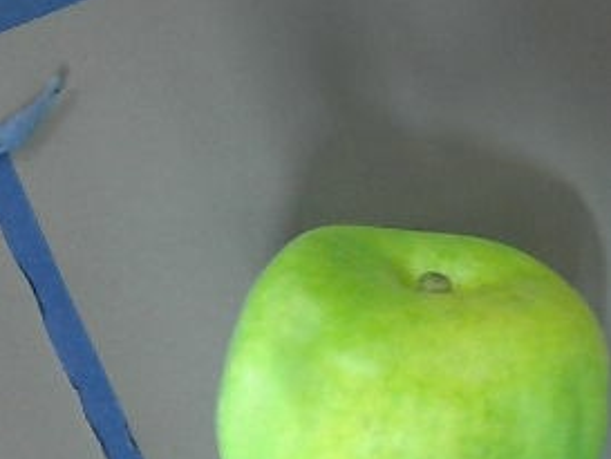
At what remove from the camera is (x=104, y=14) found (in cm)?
25.6

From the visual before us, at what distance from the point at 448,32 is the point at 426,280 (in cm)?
6.2

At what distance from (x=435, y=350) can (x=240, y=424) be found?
4.1 centimetres

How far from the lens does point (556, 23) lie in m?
0.231

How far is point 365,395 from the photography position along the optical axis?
189 millimetres

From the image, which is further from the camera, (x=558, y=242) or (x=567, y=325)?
(x=558, y=242)

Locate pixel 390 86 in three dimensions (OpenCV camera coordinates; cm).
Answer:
(2.0, -3.4, 24.4)

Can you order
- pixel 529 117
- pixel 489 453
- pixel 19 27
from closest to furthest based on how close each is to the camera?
pixel 489 453 → pixel 529 117 → pixel 19 27

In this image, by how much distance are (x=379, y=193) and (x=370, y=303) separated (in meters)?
0.059

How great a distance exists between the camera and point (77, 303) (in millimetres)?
277

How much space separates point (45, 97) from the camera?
0.264 metres

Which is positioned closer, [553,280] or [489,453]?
[489,453]

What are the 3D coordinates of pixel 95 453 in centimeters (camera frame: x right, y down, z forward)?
(-5.3, 5.7, 28.6)

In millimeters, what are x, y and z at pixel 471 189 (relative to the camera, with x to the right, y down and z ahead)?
(39, -9, 245)

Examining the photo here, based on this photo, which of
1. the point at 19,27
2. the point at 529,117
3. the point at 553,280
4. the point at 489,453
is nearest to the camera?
the point at 489,453

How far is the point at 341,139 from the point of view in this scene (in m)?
0.250

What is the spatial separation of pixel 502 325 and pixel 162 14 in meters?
0.116

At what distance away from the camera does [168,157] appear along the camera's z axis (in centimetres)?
26.1

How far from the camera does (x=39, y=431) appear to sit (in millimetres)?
288

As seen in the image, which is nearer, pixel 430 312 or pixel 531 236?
pixel 430 312

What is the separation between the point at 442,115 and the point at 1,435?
0.144 m

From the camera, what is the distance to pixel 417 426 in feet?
0.610

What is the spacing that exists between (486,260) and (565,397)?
0.041m
